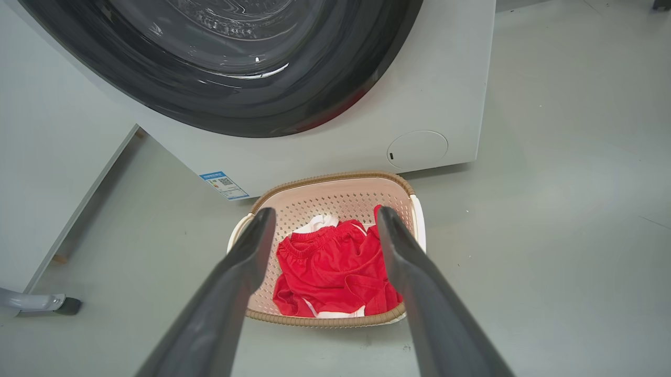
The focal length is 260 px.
Which has the larger depth value, the point at <596, 311> or the point at <129, 197>?
[A] the point at <129, 197>
[B] the point at <596, 311>
Answer: [A] the point at <129, 197>
What's the z-distance of the point at <138, 157> from the camera?
[A] 120.1 centimeters
[B] 348.7 centimeters
[C] 204.6 centimeters
Answer: [A] 120.1 centimeters
Not the pixel distance, the real one: how far is the point at <167, 182> from the point at <537, 275>?
[A] 113.3 centimeters
[B] 57.7 centimeters
Answer: [A] 113.3 centimeters
